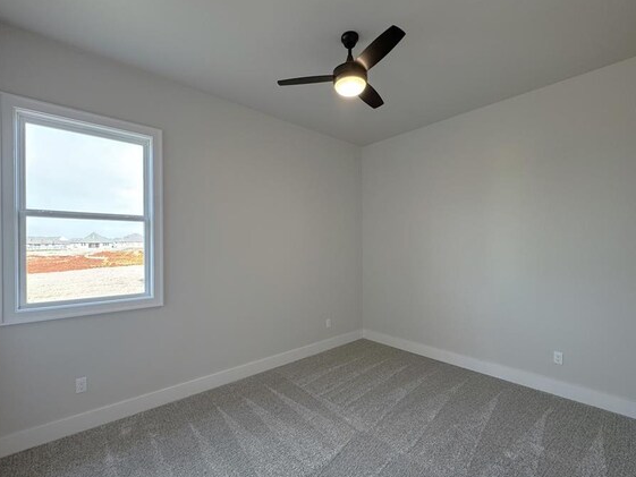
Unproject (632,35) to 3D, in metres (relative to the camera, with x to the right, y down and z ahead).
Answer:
(2.24, -1.44, 2.24)

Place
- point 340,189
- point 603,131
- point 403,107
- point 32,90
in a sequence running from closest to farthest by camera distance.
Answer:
point 32,90
point 603,131
point 403,107
point 340,189

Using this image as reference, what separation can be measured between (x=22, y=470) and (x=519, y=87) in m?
4.88

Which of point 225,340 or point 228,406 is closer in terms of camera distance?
point 228,406

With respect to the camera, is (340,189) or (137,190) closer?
(137,190)

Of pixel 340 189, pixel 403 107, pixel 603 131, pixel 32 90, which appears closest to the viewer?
pixel 32 90

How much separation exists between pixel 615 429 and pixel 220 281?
3.49 metres

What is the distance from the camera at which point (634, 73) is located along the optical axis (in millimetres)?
2506

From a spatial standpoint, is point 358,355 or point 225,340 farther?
point 358,355

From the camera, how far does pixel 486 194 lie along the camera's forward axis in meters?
3.37

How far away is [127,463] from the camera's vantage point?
1.97 meters

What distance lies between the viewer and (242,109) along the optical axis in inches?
132

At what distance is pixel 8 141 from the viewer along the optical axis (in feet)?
6.92

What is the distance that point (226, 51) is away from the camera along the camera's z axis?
2437mm

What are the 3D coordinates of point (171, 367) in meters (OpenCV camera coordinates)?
(-1.33, 1.18, 2.79)

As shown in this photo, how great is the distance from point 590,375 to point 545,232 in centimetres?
130

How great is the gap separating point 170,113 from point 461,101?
2.87m

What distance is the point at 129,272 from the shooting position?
106 inches

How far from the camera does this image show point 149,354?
2.68 m

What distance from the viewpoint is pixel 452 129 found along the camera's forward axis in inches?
144

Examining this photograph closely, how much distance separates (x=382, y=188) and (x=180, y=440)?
3.65 metres

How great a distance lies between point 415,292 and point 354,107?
239cm

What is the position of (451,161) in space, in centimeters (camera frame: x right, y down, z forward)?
(158, -90, 367)
